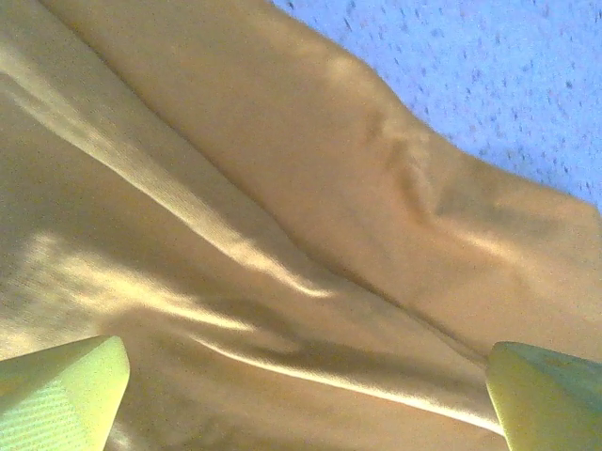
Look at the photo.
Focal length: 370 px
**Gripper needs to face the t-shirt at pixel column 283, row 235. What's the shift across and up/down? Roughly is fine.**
1cm to the left and 0cm up

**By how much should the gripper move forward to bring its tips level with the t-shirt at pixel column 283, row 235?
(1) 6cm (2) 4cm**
1

